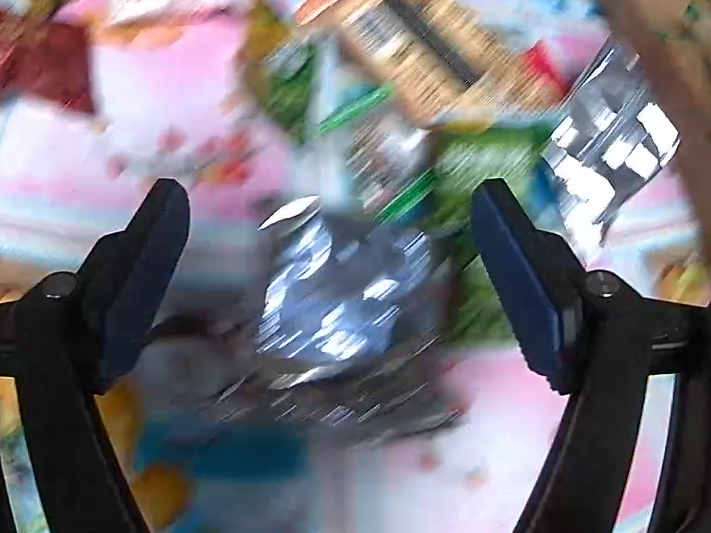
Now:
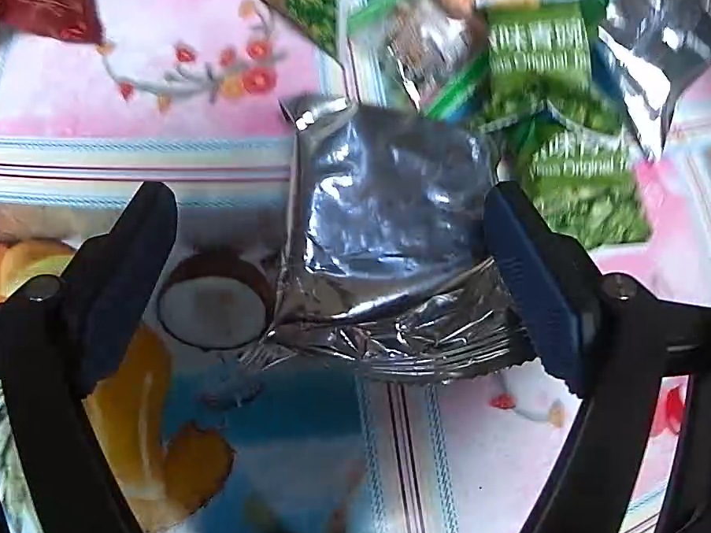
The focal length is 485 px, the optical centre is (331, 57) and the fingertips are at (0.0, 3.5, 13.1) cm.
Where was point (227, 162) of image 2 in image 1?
[205, 242]
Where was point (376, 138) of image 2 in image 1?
[337, 232]
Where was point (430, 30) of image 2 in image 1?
[392, 142]
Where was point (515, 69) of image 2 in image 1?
[461, 188]
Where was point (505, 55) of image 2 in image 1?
[457, 169]
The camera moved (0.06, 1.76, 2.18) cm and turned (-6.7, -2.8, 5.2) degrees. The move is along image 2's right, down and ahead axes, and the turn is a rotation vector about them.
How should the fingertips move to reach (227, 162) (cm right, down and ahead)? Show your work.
In image 1: (205, 242)
Lens distortion: too large to triangulate
Estimated depth ≈ 14.9 cm
Right of the camera = (x - centre x) × depth / focal length = (227 - 331) × 14.9 / 485 = -3.2 cm
Down from the camera = (y - centre y) × depth / focal length = (162 - 57) × 14.9 / 485 = 3.2 cm
From the fingertips = (right, down, depth) - fingertips = (-3.2, 3.2, 14.9) - (0.0, 3.5, 13.1) = (-3.2, -0.3, 1.8) cm
Between the fingers? no
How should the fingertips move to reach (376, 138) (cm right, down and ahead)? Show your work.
In image 1: (337, 232)
Lens distortion: too large to triangulate
Estimated depth ≈ 12.3 cm
Right of the camera = (x - centre x) × depth / focal length = (376 - 331) × 12.3 / 485 = 1.1 cm
Down from the camera = (y - centre y) × depth / focal length = (138 - 57) × 12.3 / 485 = 2.1 cm
From the fingertips = (right, down, depth) - fingertips = (1.1, 2.1, 12.3) - (0.0, 3.5, 13.1) = (1.1, -1.4, -0.8) cm
Between the fingers? maybe
